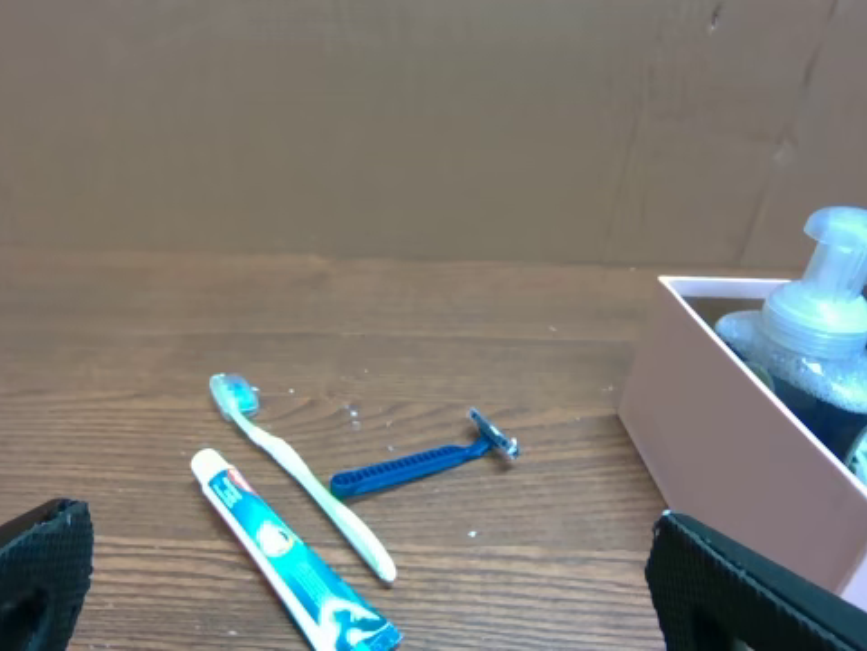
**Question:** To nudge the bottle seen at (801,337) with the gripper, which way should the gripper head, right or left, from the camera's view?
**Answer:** right

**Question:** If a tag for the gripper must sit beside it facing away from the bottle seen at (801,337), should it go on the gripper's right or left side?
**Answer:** left

